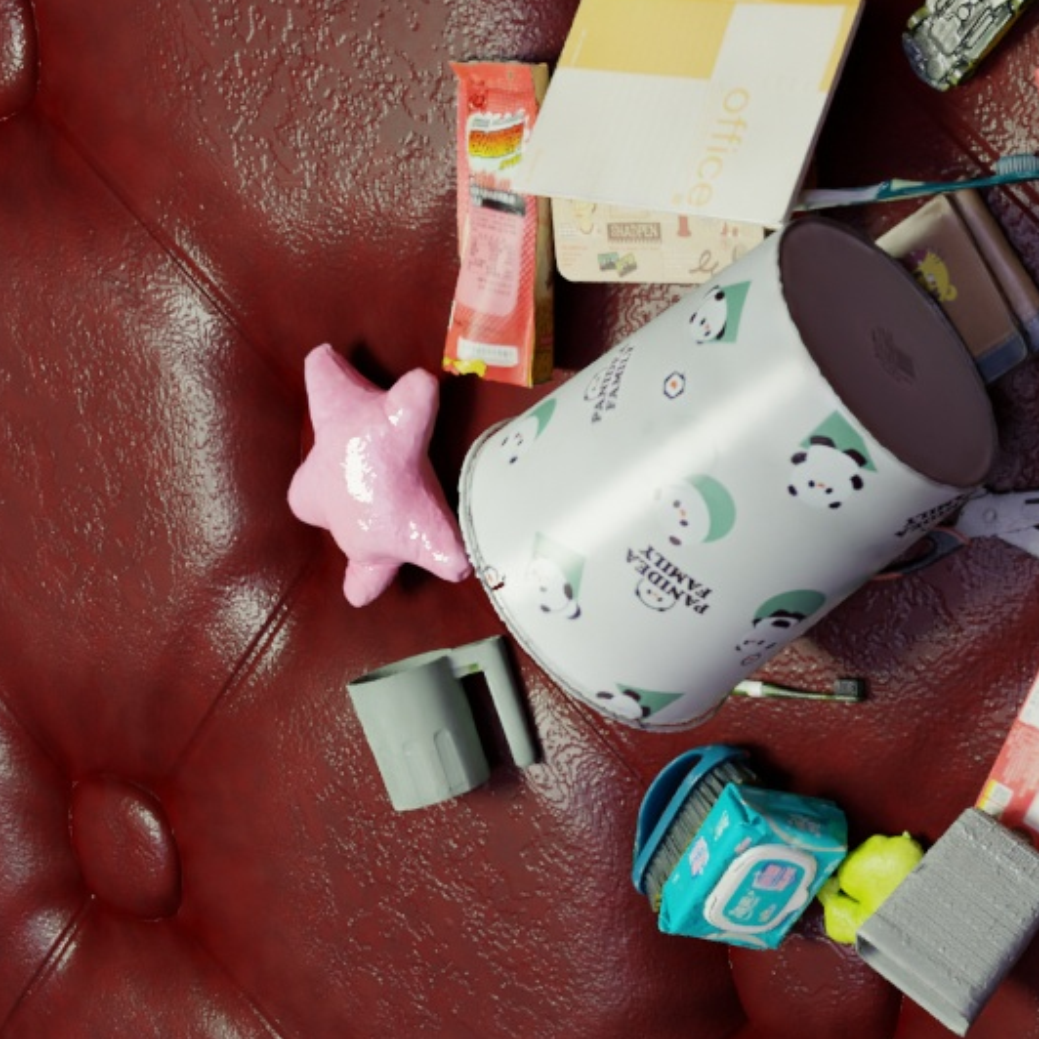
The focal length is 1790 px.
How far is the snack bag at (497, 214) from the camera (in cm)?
120.5
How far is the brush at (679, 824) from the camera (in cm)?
128.3
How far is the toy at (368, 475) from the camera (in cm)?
132.6
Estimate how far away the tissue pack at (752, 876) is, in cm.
123.9
